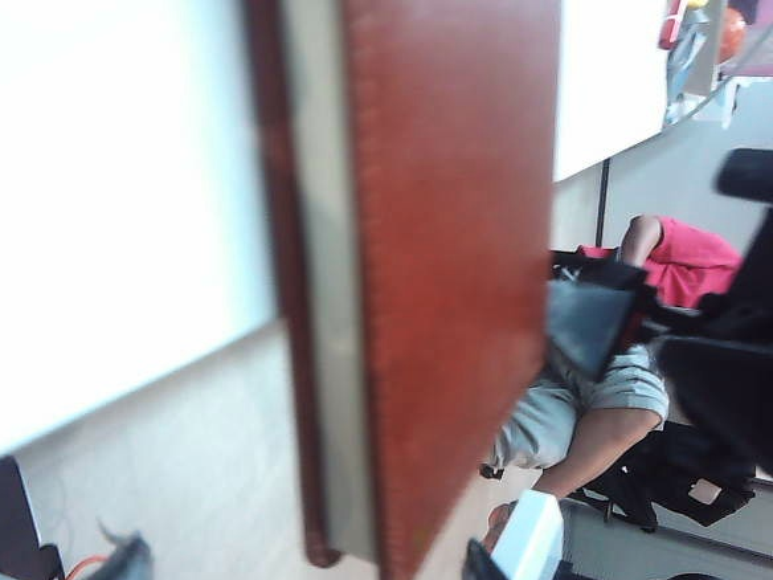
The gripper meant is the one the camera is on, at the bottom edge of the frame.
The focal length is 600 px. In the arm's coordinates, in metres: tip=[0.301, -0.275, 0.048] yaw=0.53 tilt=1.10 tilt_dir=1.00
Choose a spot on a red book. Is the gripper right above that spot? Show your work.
Red book: pixel (455, 265)
Spot straight below the gripper: (206, 529)
Offset right in the picture ≈ 0.051 m
Offset up in the picture ≈ 0.047 m
Picture right, in the arm's axes = (cos(yaw), sin(yaw)) = (cos(0.53), sin(0.53)) = (0.863, 0.506)
Picture up, in the arm's axes = (-sin(yaw), cos(yaw)) = (-0.506, 0.863)
Move = offset right × picture right + offset up × picture up = 0.051 × (0.863, 0.506) + 0.047 × (-0.506, 0.863) = (0.020, 0.066) m
Goal = tip + move = (0.301, -0.275) + (0.020, 0.066) = (0.321, -0.209) m
Distance to move = √(0.020² + 0.066²) = 0.069 m
Lined up (within 0.02 m)? 0.069 ≥ 0.02, so no
